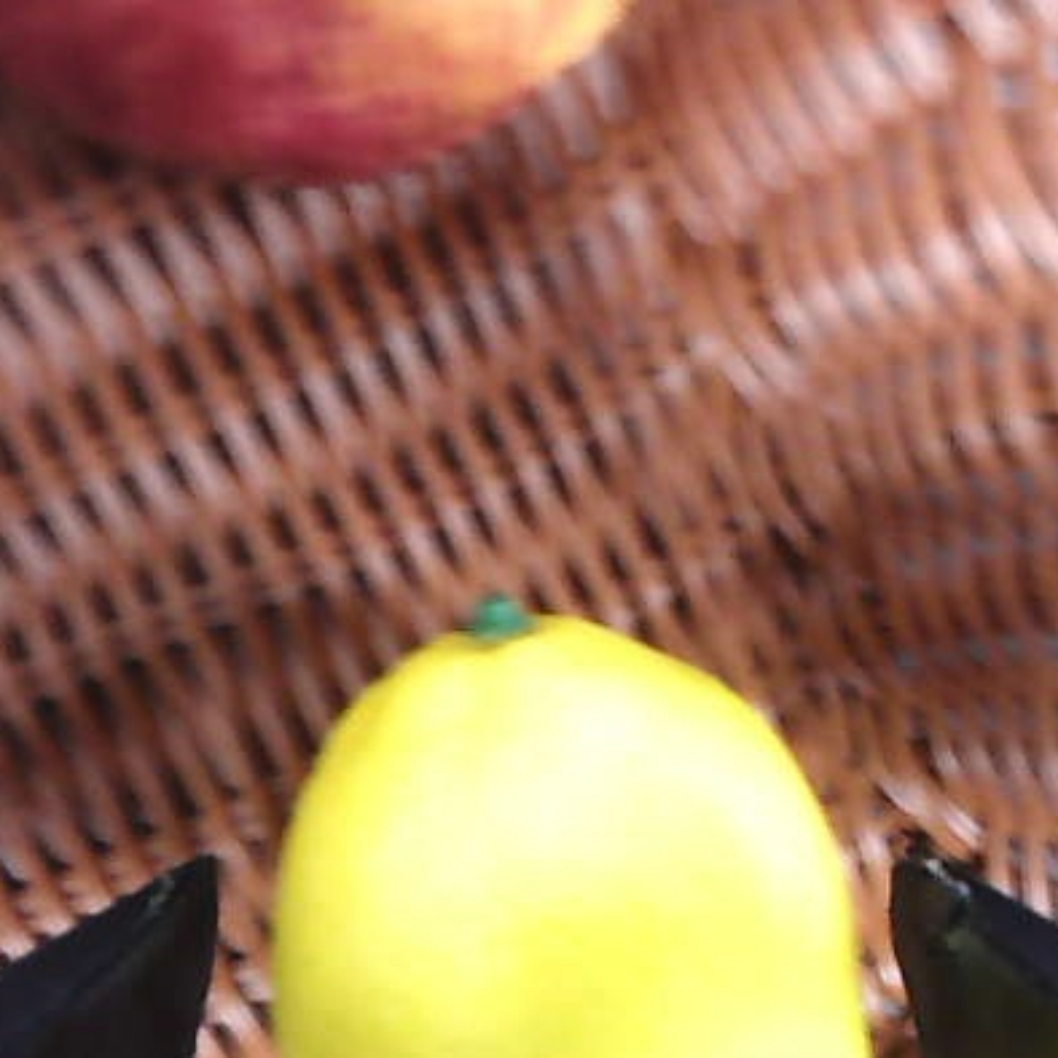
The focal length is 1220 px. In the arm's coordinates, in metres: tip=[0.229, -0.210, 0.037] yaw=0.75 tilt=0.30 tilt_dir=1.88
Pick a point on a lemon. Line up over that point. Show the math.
Lemon: at (570, 992)
Going straight down, the gripper lands at: (559, 892)
Gap right in the image ~ -0.003 m
Gap up in the image ~ 0.000 m
Image right, in the arm's axes = (cos(yaw), sin(yaw)) = (cos(0.75), sin(0.75)) = (0.732, 0.682)
Image up, in the arm's axes = (-sin(yaw), cos(yaw)) = (-0.682, 0.732)
Move = gap right * image right + gap up * image up = -0.003 * (0.732, 0.682) + 0.000 * (-0.682, 0.732) = (-0.002, -0.002) m
New position = tip + move = (0.229, -0.210) + (-0.002, -0.002) = (0.227, -0.212) m
Length of the move = sqrt((-0.002)**2 + (-0.002)**2) = 0.003 m
Lined up to begin with (within 0.02 m)? 0.003 < 0.02, so yes
